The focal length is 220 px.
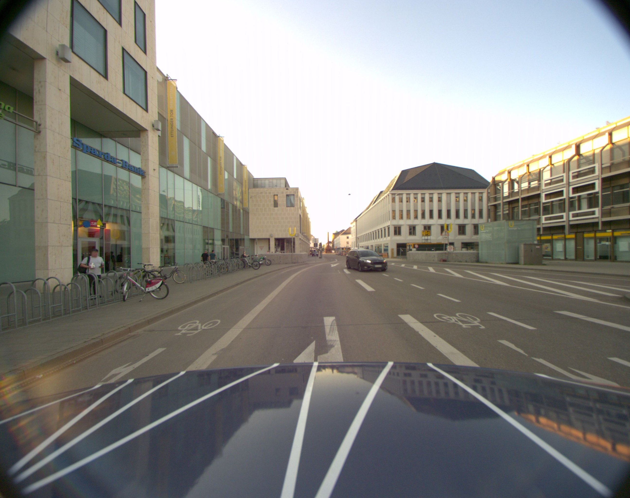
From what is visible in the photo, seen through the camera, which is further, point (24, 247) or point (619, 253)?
point (619, 253)

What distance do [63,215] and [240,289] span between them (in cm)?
775

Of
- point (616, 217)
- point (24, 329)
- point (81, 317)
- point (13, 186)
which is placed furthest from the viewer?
point (616, 217)

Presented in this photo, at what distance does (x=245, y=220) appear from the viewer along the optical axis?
41.0 metres

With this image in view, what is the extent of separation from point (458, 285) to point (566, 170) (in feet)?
88.4

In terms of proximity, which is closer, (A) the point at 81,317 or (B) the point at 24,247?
(A) the point at 81,317

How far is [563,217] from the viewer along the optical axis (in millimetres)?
23480

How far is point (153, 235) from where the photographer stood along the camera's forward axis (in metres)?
14.0

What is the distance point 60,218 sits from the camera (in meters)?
9.00

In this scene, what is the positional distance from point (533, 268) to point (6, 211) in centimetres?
2980

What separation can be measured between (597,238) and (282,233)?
1605 inches

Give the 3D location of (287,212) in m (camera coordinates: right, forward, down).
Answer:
(-5.73, 43.57, -7.63)

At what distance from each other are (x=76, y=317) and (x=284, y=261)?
2047 cm

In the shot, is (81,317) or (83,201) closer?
(81,317)

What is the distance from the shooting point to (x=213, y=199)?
28.7 metres

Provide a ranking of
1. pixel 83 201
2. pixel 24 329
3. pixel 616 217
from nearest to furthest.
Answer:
1. pixel 24 329
2. pixel 83 201
3. pixel 616 217

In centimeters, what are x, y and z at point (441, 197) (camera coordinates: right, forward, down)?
(2628, 4659, -1132)

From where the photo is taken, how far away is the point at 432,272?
13.6 m

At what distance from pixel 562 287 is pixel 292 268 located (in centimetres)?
1654

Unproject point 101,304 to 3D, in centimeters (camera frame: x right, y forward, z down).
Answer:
(-632, 650, 156)

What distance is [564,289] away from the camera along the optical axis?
25.4 ft

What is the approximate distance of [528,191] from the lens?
92.4 ft

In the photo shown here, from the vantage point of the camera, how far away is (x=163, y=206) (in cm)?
1959
